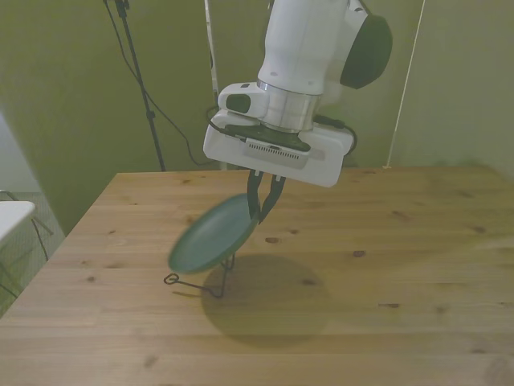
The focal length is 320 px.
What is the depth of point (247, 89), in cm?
40.0
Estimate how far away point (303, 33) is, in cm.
34.5
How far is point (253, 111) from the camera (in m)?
0.401
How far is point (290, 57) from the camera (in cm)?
36.2
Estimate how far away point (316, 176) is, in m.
0.450
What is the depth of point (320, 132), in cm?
42.2
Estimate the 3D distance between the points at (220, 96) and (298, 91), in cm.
10.0
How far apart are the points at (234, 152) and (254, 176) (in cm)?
4.9
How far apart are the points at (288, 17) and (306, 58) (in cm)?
4.7
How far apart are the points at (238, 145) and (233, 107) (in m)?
0.059
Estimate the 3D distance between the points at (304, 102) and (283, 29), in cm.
8.5
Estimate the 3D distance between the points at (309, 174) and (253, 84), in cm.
14.5
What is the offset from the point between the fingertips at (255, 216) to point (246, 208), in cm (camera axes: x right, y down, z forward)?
-1.4, -1.4, -1.8
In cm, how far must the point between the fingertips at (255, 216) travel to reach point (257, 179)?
7.4
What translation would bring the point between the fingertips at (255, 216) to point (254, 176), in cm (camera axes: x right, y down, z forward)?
-0.1, -6.4, -4.6
